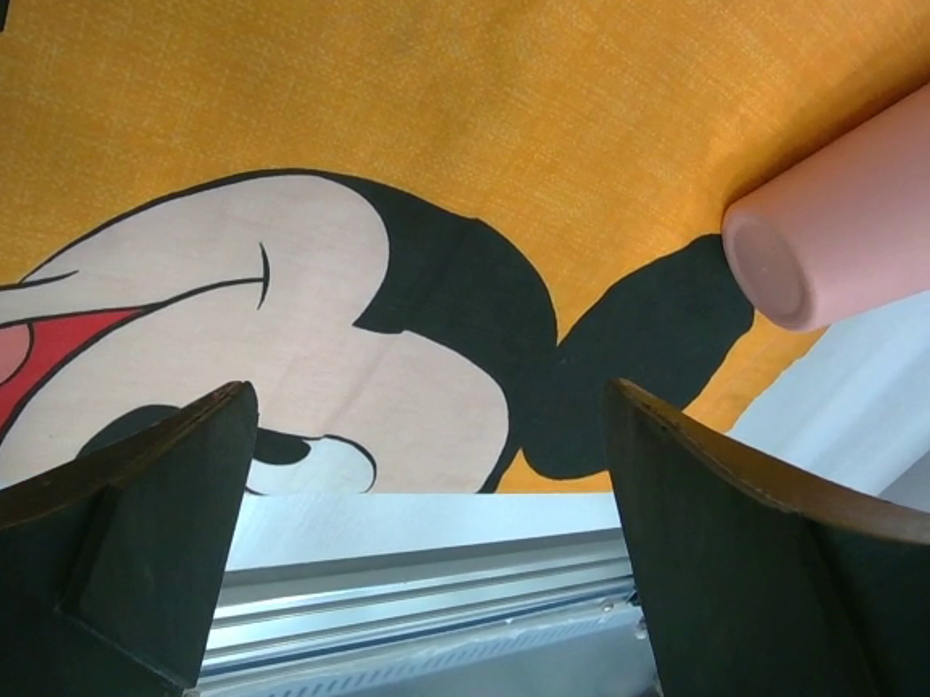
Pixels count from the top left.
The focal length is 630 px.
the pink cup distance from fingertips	0.187 m
